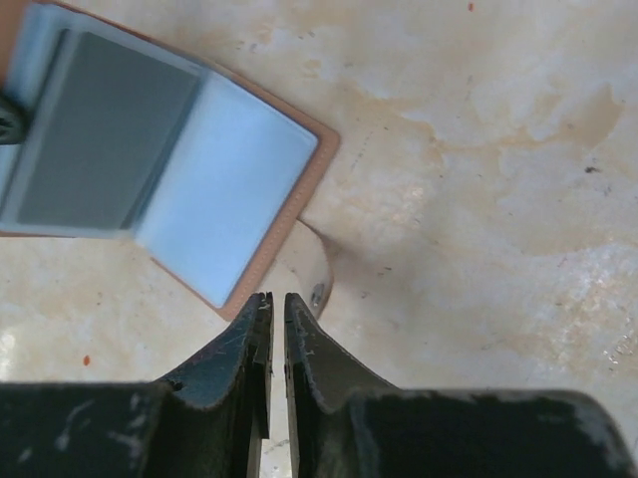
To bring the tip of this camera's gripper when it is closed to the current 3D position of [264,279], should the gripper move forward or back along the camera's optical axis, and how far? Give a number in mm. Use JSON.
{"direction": "forward", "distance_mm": 57}

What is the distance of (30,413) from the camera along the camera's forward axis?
0.031 metres

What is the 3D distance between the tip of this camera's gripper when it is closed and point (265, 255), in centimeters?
5.6

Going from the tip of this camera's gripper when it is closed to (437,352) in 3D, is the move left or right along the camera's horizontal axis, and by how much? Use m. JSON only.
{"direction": "right", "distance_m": 0.064}

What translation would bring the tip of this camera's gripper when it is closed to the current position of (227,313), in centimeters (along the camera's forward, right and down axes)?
(6.3, -3.1, 1.5)

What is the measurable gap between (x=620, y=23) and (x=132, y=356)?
0.872 feet

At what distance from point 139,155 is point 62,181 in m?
0.034

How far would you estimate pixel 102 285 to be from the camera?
9.50 inches

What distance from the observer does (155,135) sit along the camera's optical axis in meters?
0.190

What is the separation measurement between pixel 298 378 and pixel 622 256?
0.447 feet

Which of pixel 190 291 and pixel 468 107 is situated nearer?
pixel 468 107

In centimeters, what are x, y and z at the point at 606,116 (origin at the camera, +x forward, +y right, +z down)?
(15.4, 9.8, -4.2)

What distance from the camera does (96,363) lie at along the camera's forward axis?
25.0cm

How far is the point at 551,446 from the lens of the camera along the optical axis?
32 millimetres

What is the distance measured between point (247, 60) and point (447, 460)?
0.196m

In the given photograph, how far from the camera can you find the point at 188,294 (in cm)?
22.1

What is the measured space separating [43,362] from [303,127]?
0.756 ft

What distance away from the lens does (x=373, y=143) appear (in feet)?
0.595

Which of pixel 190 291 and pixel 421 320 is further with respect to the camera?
pixel 190 291

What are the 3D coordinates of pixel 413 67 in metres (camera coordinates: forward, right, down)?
(0.173, 0.037, -0.068)

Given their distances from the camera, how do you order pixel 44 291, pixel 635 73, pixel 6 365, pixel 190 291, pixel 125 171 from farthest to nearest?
pixel 6 365
pixel 44 291
pixel 190 291
pixel 125 171
pixel 635 73

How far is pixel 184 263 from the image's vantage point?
21.3 cm

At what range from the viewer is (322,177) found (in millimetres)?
190

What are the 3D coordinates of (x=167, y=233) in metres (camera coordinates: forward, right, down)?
(0.213, -0.077, -0.003)

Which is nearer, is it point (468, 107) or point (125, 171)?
point (468, 107)

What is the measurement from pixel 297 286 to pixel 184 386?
13.2 centimetres

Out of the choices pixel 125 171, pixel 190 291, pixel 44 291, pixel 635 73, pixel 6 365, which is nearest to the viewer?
pixel 635 73
